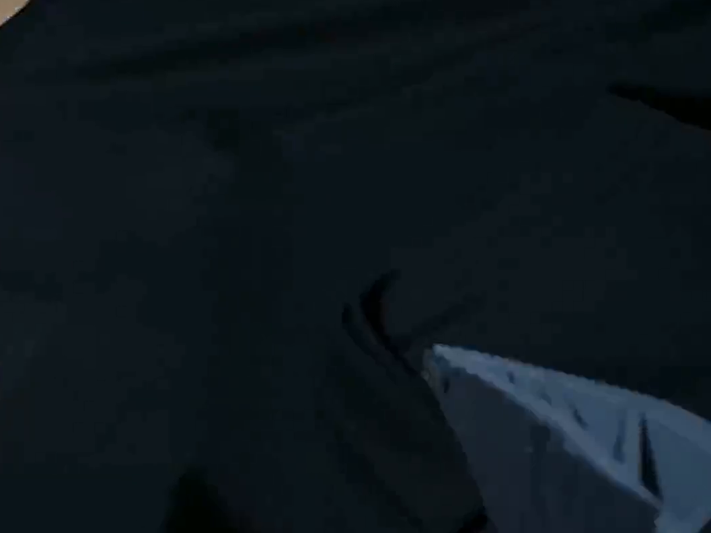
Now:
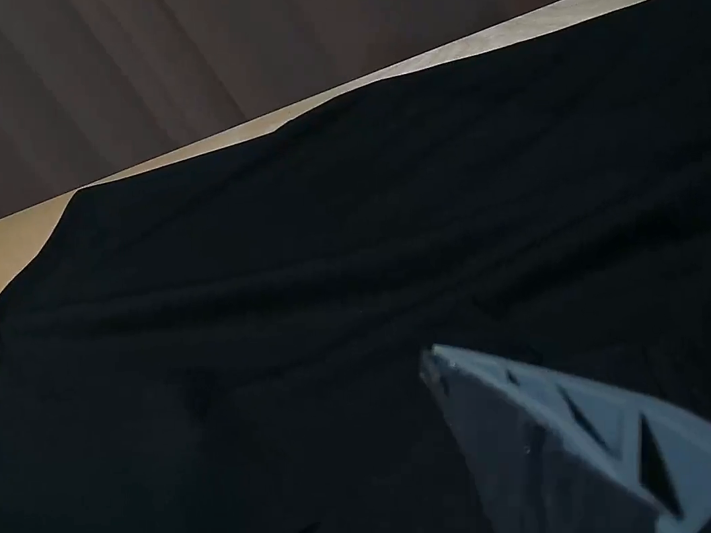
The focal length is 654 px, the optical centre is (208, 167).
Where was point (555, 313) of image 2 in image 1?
[706, 46]
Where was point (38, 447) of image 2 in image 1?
[24, 197]
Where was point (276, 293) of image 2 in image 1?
[328, 27]
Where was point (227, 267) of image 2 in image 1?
[261, 5]
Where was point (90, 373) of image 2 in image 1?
[88, 119]
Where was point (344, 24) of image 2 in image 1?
out of view
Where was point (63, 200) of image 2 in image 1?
out of view
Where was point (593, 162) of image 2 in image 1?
out of view
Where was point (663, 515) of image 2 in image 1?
on the gripper
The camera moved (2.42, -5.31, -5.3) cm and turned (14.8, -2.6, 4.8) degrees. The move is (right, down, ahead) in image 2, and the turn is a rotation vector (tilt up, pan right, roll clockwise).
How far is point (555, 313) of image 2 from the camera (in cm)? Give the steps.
Match in image 1: (706, 46)
Lens distortion: too large to triangulate
Estimated depth: about 21.7 cm
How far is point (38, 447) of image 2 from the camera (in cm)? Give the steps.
Match in image 1: (24, 197)
Lens distortion: too large to triangulate
Estimated depth: about 33.5 cm
